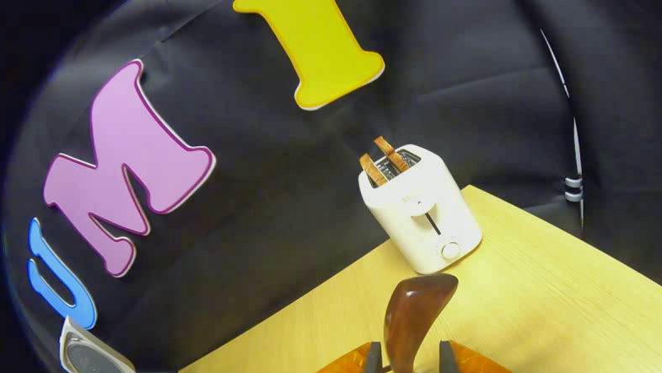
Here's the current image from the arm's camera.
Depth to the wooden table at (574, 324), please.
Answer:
0.155 m
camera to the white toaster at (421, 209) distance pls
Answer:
0.341 m
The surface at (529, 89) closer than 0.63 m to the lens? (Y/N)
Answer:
Y
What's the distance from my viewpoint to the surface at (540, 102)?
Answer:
0.405 m
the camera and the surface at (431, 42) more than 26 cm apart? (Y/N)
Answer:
Y
